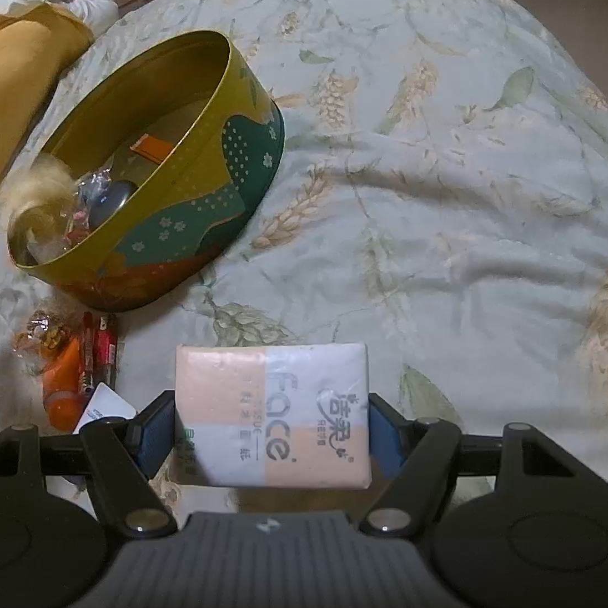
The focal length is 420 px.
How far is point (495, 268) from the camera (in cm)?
19.2
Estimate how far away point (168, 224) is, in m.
0.262
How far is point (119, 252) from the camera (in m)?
0.261
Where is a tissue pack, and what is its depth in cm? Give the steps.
Location: (272, 413)
Endpoints: (177, 420), (368, 415)
Size in pixels = sqrt((368 - 177)^2 + (420 - 415)^2) = 191 px
Real size: about 6.1 cm
Distance = focal length * real size / size in pixels = 420 * 6.1 / 191 = 13.4 cm
